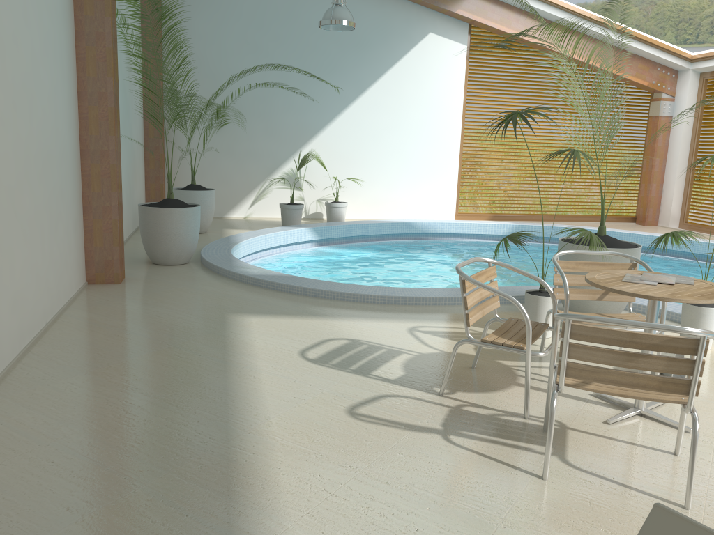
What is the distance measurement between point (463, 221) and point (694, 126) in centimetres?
498

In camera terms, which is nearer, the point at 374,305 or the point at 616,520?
the point at 616,520

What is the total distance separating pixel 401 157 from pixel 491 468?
9.36m

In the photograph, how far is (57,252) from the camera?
472 cm

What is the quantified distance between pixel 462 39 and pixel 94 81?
306 inches

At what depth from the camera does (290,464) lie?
266 cm

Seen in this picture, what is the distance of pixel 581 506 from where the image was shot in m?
2.43

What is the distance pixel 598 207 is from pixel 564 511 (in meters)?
16.9

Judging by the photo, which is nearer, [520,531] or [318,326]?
[520,531]

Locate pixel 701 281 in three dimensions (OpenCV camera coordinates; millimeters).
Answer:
(1843, 73, 3312)

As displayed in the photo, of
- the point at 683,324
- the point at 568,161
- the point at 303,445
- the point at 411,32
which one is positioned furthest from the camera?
the point at 411,32

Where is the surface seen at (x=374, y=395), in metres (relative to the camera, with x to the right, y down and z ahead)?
(0.09, 0.71, 3.44)

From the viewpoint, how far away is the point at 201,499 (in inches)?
93.4

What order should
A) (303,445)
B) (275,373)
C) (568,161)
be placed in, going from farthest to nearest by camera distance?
1. (568,161)
2. (275,373)
3. (303,445)

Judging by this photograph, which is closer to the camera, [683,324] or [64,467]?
[64,467]

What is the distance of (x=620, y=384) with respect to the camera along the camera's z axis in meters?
2.56

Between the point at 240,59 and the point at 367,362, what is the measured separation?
8142 millimetres

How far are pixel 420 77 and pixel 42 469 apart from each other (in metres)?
10.1

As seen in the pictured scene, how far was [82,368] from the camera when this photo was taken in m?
3.65

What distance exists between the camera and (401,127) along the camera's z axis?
37.6 ft

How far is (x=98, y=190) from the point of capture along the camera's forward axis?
5.60 m

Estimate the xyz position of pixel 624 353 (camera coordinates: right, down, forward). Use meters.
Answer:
(1.08, 0.35, 2.51)

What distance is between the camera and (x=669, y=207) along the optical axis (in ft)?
40.6
